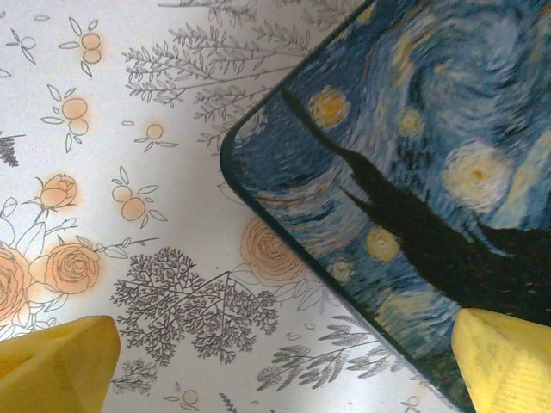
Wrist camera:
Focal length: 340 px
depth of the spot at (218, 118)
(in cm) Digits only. 18.0
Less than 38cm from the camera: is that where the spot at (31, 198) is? Yes
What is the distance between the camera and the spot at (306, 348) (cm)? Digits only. 17.9
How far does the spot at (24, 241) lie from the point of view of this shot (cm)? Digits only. 17.0
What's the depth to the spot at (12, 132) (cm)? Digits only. 17.2
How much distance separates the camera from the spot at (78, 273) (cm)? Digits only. 17.1
